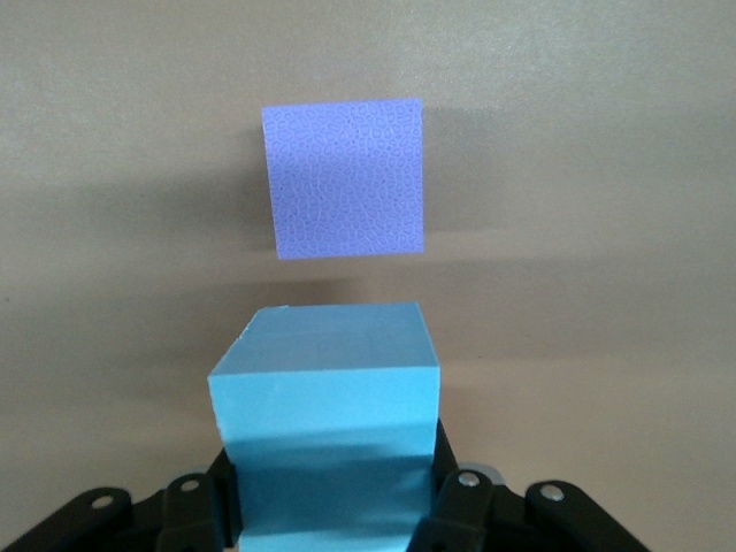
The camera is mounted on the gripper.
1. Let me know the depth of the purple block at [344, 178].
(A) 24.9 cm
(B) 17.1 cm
(B) 17.1 cm
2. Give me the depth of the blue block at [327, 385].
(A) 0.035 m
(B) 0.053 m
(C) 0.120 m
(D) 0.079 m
(C) 0.120 m
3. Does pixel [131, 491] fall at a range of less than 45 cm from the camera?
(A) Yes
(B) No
(A) Yes
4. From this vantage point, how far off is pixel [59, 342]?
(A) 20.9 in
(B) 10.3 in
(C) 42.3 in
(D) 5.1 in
(B) 10.3 in
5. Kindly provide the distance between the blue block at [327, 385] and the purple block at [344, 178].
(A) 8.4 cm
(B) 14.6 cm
(A) 8.4 cm
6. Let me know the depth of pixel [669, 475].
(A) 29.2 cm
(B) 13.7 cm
(A) 29.2 cm
